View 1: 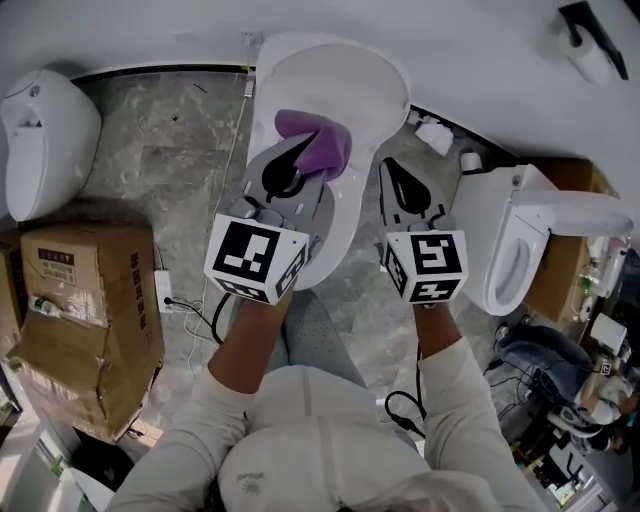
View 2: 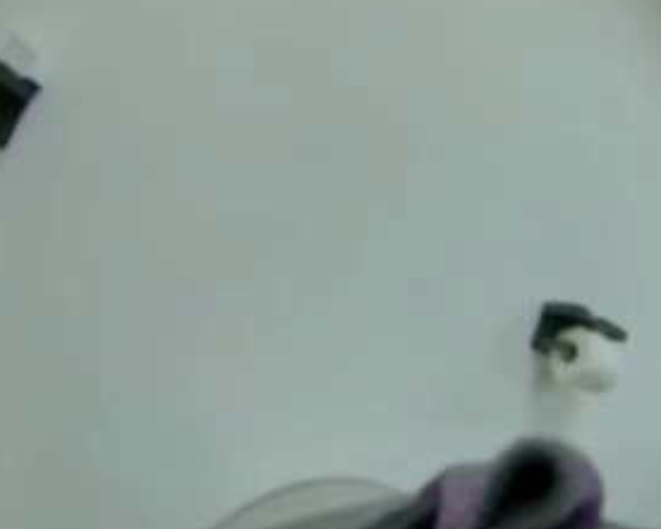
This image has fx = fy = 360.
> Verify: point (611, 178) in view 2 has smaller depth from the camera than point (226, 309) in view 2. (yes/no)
no
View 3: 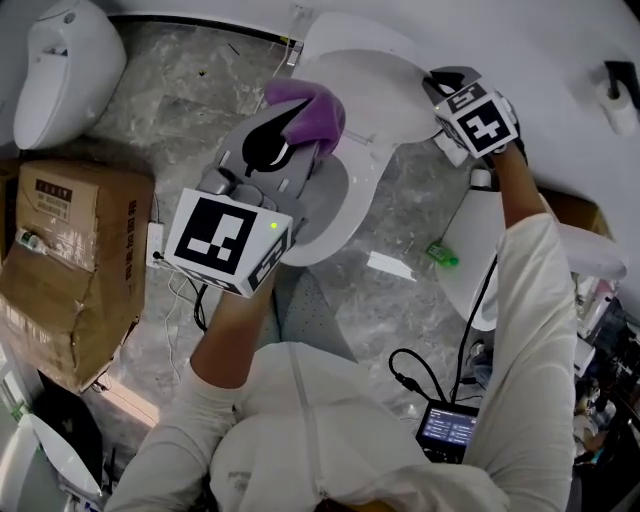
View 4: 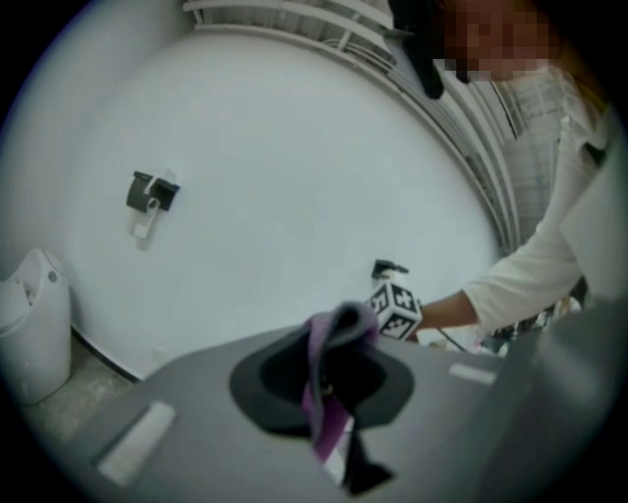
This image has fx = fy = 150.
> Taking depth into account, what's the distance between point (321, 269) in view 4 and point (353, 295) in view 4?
A straight line from point (321, 269) in view 4 to point (353, 295) in view 4 would be 21.1cm long.
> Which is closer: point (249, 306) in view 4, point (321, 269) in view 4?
Measured from the camera, the closer of point (249, 306) in view 4 and point (321, 269) in view 4 is point (249, 306) in view 4.
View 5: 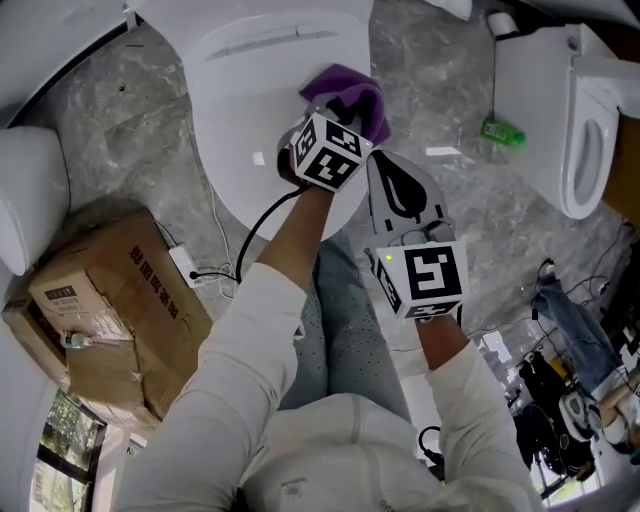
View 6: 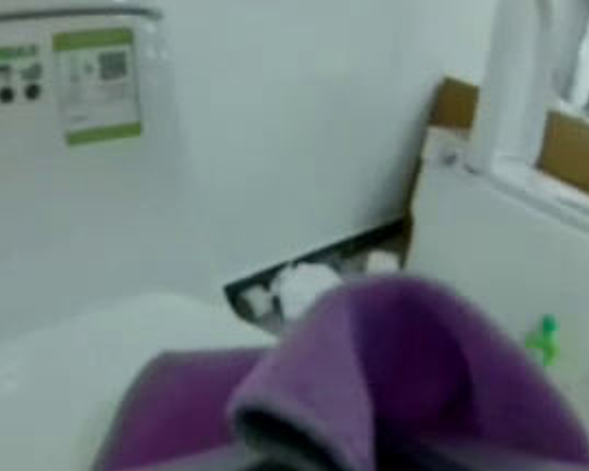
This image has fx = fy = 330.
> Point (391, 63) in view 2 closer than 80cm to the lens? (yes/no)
yes
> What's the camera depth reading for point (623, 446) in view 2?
Point (623, 446) in view 2 appears at a camera distance of 59.4cm.
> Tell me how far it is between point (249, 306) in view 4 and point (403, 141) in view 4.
A straight line from point (249, 306) in view 4 to point (403, 141) in view 4 would be 133.1cm long.
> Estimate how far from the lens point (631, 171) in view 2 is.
The depth at point (631, 171) in view 2 is 65.0cm.
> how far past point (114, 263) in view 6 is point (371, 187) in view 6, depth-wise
The depth gap between point (114, 263) in view 6 and the farther point (371, 187) in view 6 is 77.3cm.
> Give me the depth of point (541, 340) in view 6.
The estimated depth of point (541, 340) in view 6 from the camera is 54.7cm.
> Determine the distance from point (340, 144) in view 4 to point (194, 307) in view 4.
The distance from point (340, 144) in view 4 to point (194, 307) in view 4 is 96.8cm.
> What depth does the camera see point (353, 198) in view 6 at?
The distance from the camera to point (353, 198) in view 6 is 96.9cm.
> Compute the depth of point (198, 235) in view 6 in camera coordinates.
The camera sees point (198, 235) in view 6 at a depth of 26.1cm.
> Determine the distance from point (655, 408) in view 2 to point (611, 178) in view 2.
The estimated distance from point (611, 178) in view 2 to point (655, 408) in view 2 is 61.0cm.
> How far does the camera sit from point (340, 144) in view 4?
Point (340, 144) in view 4 sits 63.4cm from the camera.
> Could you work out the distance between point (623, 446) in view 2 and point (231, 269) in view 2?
Going straight from point (623, 446) in view 2 to point (231, 269) in view 2 covers 92.8cm.
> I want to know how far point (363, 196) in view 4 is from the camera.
Judging by eye, point (363, 196) in view 4 is 67.8cm from the camera.
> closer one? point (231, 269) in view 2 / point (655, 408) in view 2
Looking at point (231, 269) in view 2 and point (655, 408) in view 2, what sits nearer the lens is point (231, 269) in view 2.
